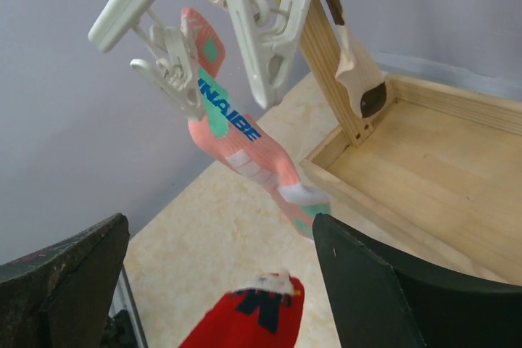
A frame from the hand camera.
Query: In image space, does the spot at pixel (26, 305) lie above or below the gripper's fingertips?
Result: below
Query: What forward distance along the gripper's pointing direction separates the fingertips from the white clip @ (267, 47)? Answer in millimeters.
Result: around 121mm
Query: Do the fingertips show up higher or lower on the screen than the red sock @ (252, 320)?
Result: higher
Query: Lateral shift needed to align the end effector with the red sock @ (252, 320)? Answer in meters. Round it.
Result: 0.02m to the right
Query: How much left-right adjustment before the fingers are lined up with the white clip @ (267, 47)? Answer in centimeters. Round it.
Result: 3cm to the right
